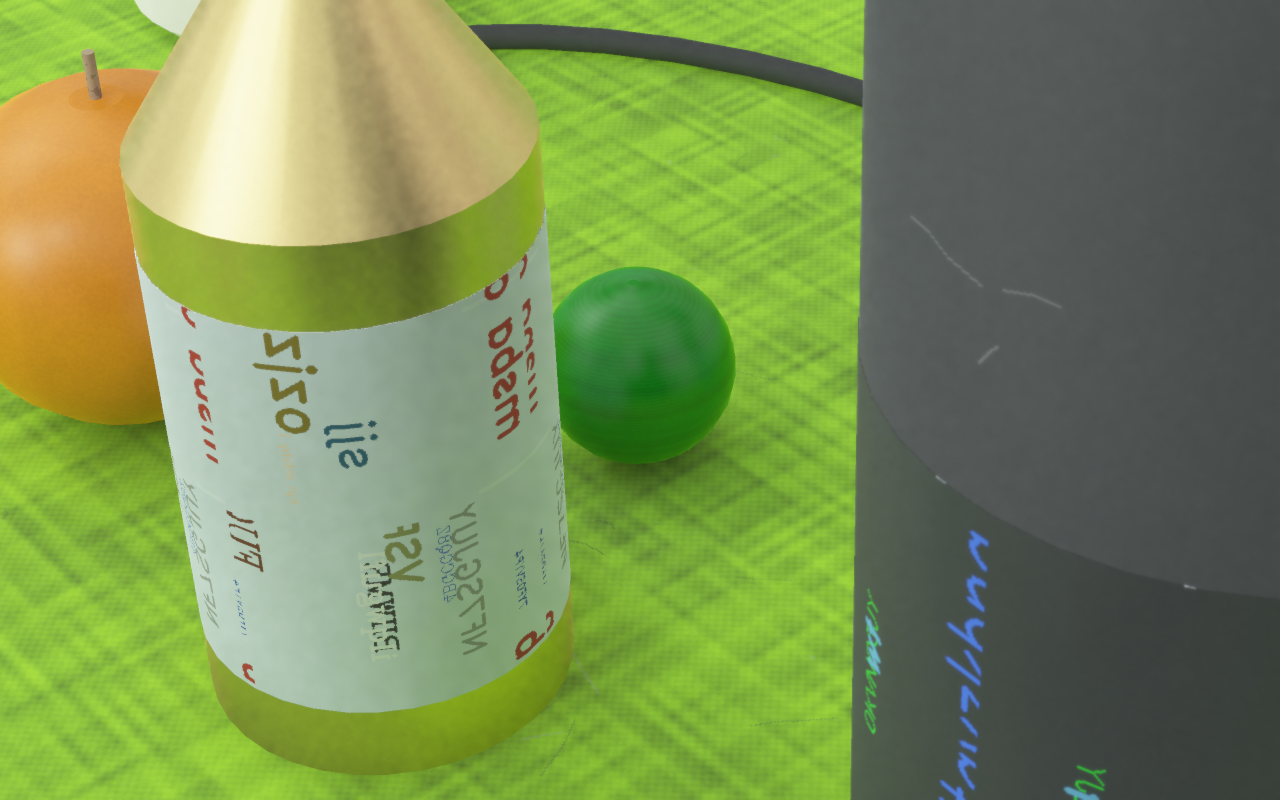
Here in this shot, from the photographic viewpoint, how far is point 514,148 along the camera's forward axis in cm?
40.0

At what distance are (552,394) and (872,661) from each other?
0.15 meters

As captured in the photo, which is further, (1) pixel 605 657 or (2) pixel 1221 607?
(1) pixel 605 657

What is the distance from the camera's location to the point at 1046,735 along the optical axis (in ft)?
0.86

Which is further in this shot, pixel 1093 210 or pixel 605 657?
pixel 605 657

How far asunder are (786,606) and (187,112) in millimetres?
157

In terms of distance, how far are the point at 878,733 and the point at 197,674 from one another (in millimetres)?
210

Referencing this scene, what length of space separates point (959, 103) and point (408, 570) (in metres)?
0.21

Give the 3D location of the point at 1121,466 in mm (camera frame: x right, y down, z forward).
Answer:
(45, 6, 239)

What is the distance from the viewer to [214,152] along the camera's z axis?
1.269ft

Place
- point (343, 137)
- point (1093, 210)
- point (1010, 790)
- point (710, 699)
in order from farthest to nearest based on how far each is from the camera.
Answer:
point (710, 699)
point (343, 137)
point (1010, 790)
point (1093, 210)

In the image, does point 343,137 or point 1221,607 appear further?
point 343,137

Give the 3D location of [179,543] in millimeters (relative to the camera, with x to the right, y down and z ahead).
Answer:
(-91, 28, 503)

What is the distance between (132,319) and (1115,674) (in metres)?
0.29

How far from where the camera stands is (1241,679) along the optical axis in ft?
0.81

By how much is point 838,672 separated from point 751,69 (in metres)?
0.23

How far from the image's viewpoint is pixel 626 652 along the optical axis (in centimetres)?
47.2

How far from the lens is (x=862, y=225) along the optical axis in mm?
266

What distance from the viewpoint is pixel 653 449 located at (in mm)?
502

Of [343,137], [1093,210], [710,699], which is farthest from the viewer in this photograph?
[710,699]

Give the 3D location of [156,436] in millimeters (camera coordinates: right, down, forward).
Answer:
(-101, 8, 533)

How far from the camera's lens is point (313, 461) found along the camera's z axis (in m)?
0.41

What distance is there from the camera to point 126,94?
1.668 feet
